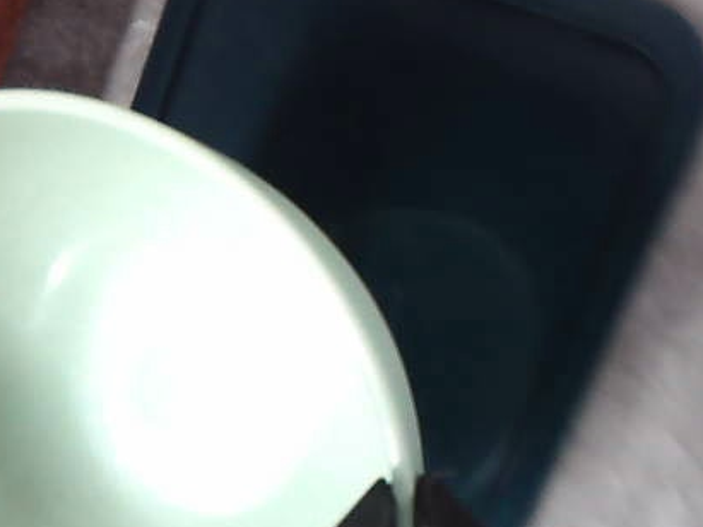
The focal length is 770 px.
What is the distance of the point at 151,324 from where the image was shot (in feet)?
0.574

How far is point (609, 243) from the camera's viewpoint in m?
0.200

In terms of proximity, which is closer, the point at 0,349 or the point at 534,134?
the point at 0,349

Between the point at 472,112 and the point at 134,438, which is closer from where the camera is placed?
the point at 134,438

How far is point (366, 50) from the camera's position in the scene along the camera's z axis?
0.225 m

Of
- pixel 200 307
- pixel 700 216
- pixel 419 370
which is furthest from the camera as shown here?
pixel 419 370

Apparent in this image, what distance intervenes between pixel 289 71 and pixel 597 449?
0.457ft

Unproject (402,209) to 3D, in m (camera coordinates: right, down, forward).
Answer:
(0.015, -0.015, 0.221)

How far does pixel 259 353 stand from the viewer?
16.8cm

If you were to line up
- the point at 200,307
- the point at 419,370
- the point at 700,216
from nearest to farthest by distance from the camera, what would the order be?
the point at 200,307 < the point at 700,216 < the point at 419,370

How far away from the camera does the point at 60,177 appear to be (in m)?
0.150

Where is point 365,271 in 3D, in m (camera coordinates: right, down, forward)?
(0.004, 0.002, 0.225)

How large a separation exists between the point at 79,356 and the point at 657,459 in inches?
5.83

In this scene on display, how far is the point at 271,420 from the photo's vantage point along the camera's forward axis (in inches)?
6.68

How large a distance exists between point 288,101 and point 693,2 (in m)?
0.113

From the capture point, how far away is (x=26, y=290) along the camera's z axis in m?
0.169

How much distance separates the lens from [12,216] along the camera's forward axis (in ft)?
0.514

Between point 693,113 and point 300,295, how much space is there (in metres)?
0.112

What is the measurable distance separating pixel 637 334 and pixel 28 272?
14.9cm

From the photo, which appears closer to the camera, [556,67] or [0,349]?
[0,349]

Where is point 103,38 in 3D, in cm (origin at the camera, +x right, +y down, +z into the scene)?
(-7.8, -7.1, 25.7)

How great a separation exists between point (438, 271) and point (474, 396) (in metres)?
0.037

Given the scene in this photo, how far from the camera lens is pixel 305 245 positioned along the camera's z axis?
4.41 inches
